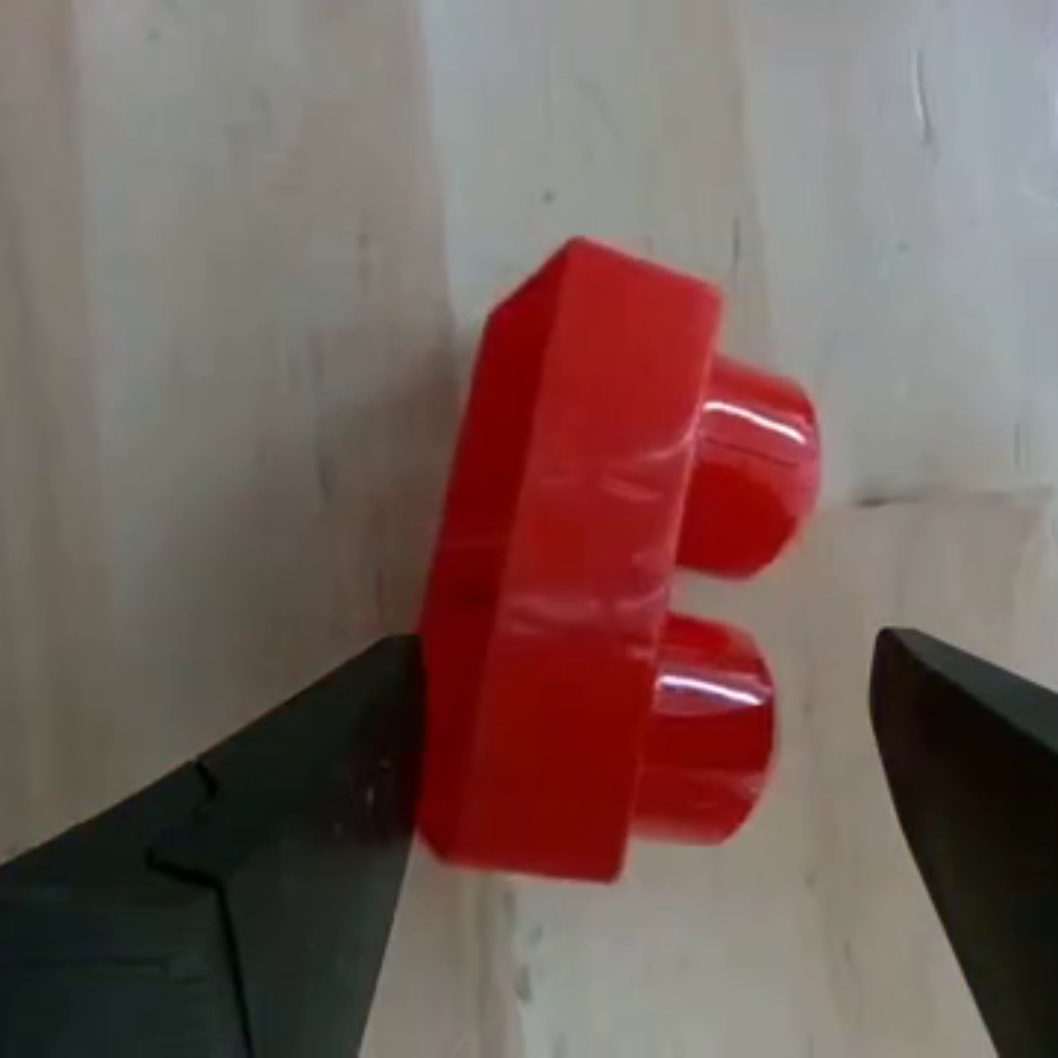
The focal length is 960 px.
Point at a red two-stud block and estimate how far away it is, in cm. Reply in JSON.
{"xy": [639, 445], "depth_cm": 9.7}
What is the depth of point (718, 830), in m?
0.108
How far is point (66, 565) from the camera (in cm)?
11.2
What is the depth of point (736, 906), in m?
0.129
